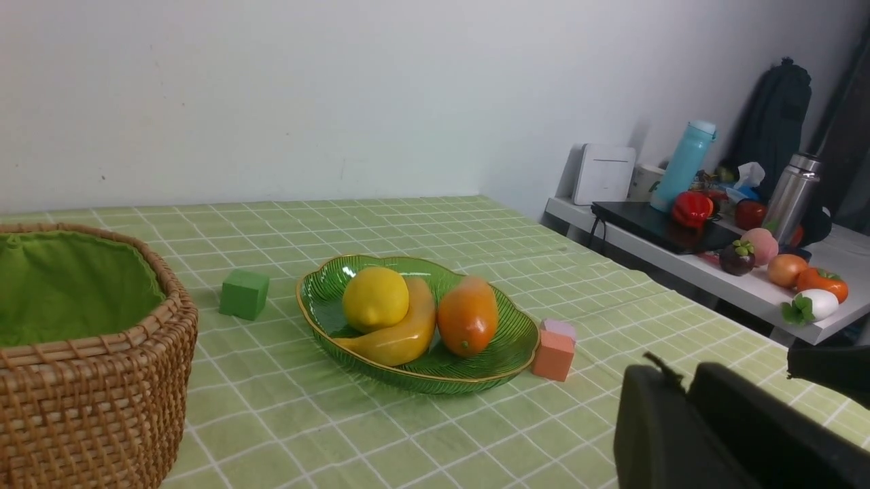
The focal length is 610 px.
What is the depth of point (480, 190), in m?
1.204
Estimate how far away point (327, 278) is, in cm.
65.1
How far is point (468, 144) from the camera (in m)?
1.117
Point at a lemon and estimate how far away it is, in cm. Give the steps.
Location: (376, 293)
Opposite edges: (343, 306), (408, 289)
Size in pixels = sqrt((408 - 343)^2 + (306 - 289)^2) = 67 px
Physical size ≈ 6.5 cm
Depth = focal length * physical size / size in pixels = 610 * 6.5 / 67 = 59.2 cm
